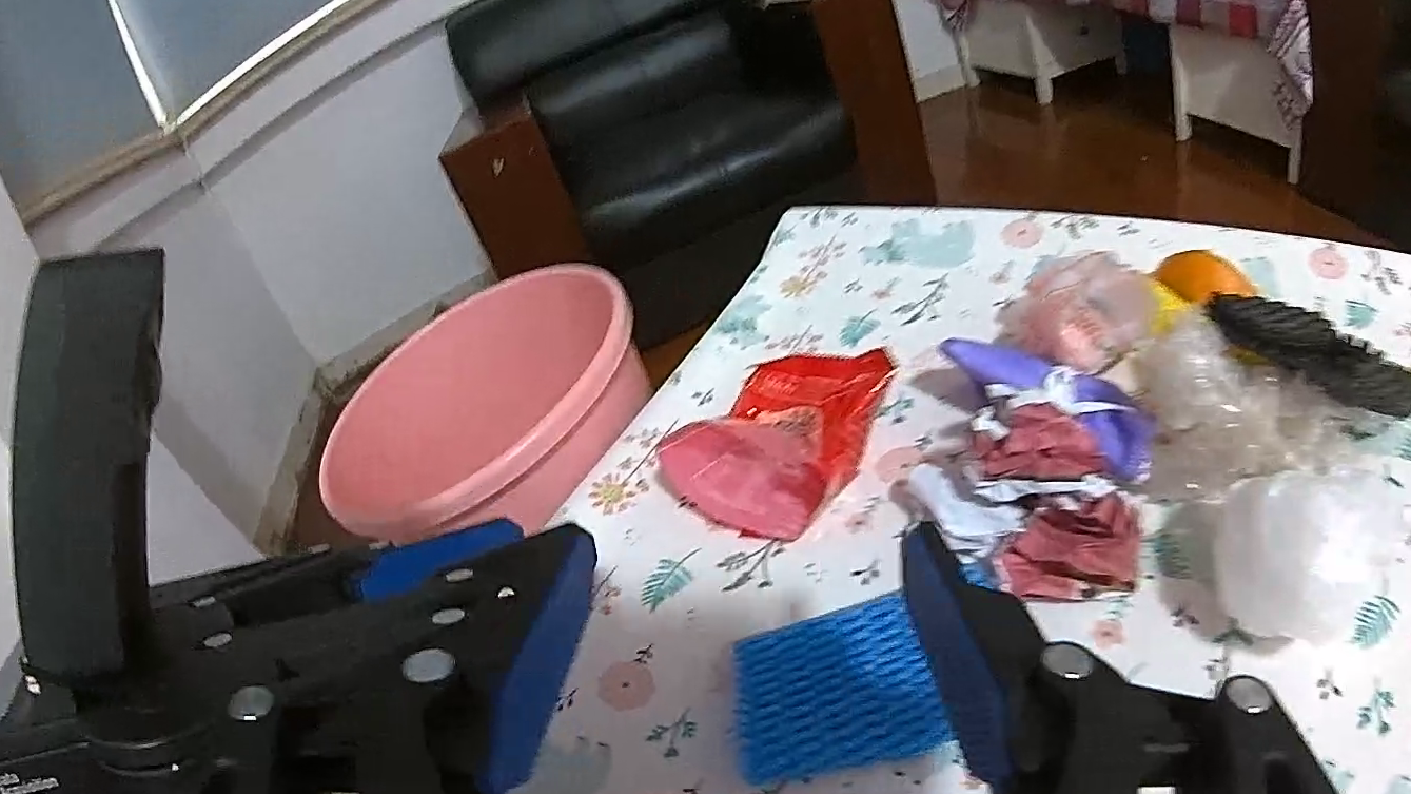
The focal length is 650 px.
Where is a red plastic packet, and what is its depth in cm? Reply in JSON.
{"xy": [759, 469], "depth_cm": 27.2}
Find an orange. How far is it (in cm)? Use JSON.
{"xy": [1192, 274], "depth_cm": 24.9}
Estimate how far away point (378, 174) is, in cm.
153.7
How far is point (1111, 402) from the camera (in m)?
0.218
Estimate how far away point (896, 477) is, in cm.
25.7
